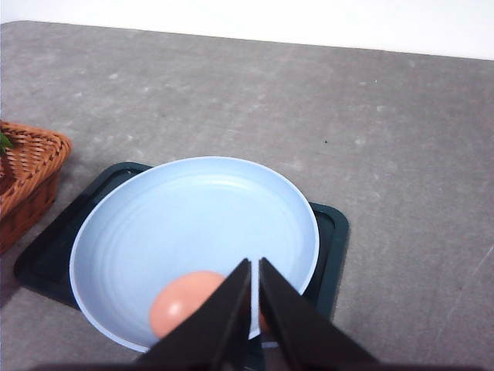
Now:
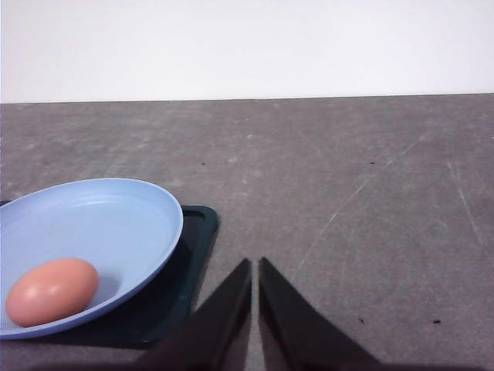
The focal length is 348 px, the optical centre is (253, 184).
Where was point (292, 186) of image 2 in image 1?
[436, 194]
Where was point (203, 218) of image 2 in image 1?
[332, 224]
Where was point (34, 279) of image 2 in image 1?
[178, 296]
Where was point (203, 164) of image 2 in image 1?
[326, 142]
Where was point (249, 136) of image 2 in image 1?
[379, 107]
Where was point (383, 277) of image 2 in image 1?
out of view
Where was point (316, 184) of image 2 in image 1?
[467, 196]
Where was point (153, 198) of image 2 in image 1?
[280, 191]
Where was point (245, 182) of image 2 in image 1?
[376, 177]
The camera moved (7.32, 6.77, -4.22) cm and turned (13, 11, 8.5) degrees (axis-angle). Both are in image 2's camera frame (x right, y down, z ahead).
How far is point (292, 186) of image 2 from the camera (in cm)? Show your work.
Same point in image 1: (436, 194)
Lens distortion: small
Corrected for the turn = (436, 194) rotated by (-13, -11, -8.5) degrees = (366, 250)
Shift in x = 366 - 292 = 74 px
Pixels from centre = 366 - 253 = 113 px
Depth = (focal length · move right - pixels from centre · move ahead) / shift = (348 · 7.32 - 113 · (-4.22)) / 74 = (2547.36 - (-476.86)) / 74 = 3024.22 / 74 = 40.9 cm
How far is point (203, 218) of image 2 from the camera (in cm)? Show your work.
Same point in image 1: (332, 224)
Lens distortion: small
Corrected for the turn = (332, 224) rotated by (-13, -11, -8.5) degrees = (277, 298)
Shift in y = 298 - 218 = 80 px
Pixels from centre = 298 - 184 = 114 px
Depth = (focal length · move down - pixels from centre · move ahead) / shift = (348 · 6.77 - 114 · (-4.22)) / 80 = (2355.96 - (-481.08)) / 80 = 2837.04 / 80 = 35.5 cm
